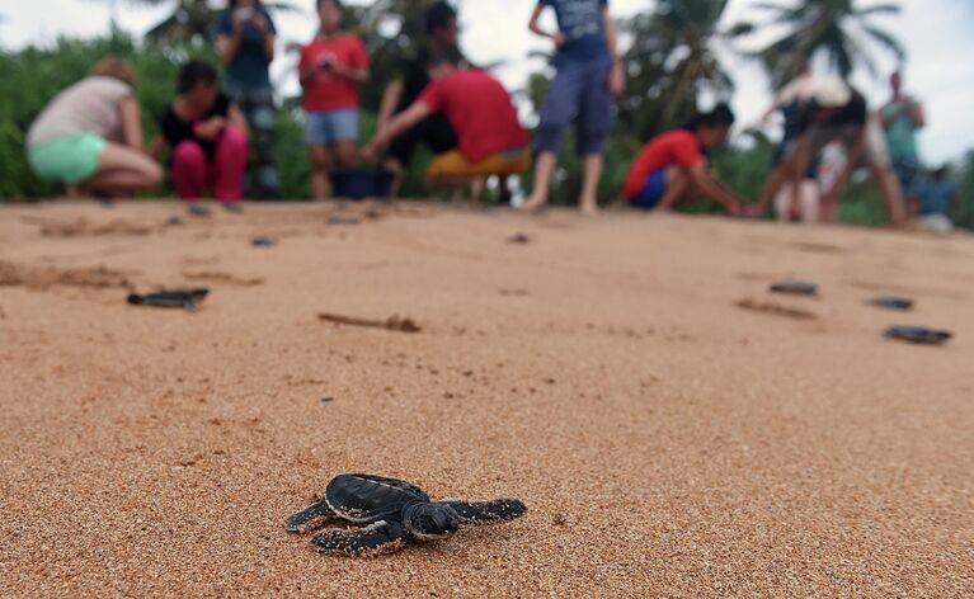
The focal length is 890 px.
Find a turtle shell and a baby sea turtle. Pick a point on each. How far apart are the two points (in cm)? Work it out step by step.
Turtle shell: at (371, 498), depth ≈ 31.6 cm
Baby sea turtle: at (389, 515), depth ≈ 31.5 cm
Offset in the image plane ≈ 0.9 cm
Depth offset = 31.6 − 31.5 = 0.1 cm
Straight-line distance = √(offset in the image plane² + depth offset²) = √(0.9² + 0.1²) = 0.9 cm
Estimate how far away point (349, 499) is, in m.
0.317
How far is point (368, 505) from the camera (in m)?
0.316
